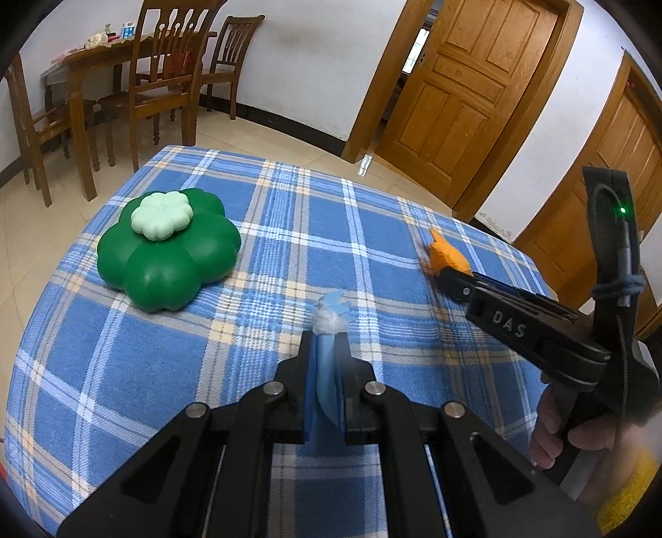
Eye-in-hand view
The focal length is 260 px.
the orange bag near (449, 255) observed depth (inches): 7
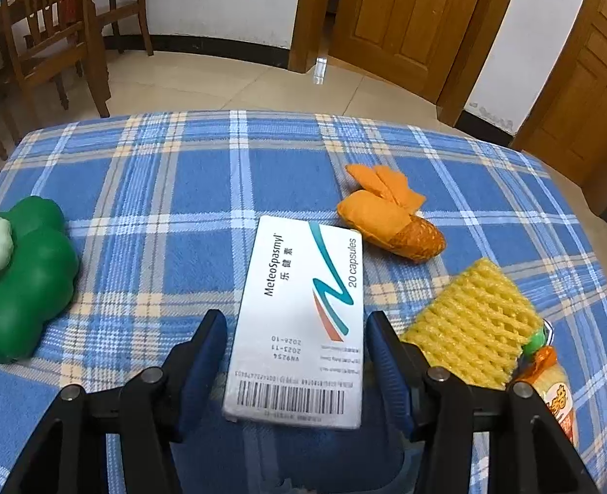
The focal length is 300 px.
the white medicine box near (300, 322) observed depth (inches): 4
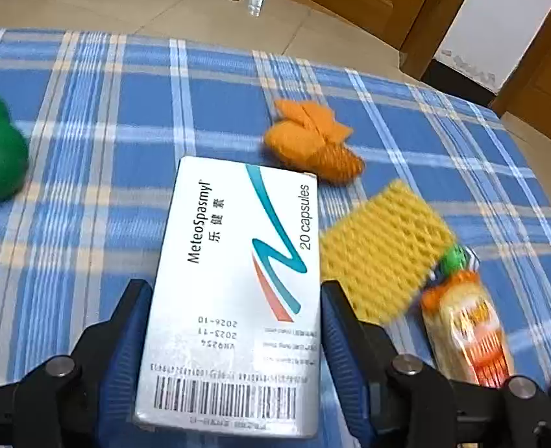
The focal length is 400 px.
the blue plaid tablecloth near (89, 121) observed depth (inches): 9
